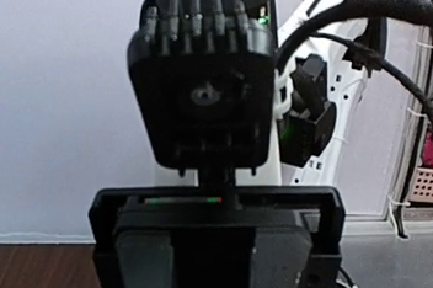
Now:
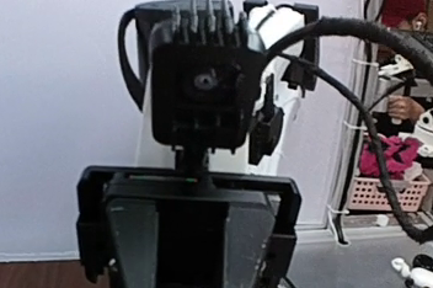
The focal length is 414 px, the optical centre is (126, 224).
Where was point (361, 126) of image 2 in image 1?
[424, 113]
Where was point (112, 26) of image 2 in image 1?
hidden
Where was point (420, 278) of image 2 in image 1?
out of view
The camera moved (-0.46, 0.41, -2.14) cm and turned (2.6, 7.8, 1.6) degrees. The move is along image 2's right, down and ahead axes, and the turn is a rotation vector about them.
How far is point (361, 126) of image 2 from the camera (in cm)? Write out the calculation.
In image 1: (424, 113)
Lens distortion: too large to triangulate
Estimated depth ≈ 62.8 cm
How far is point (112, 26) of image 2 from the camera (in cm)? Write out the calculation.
In image 1: hidden, so can't triangulate
Estimated depth ≈ 57.4 cm
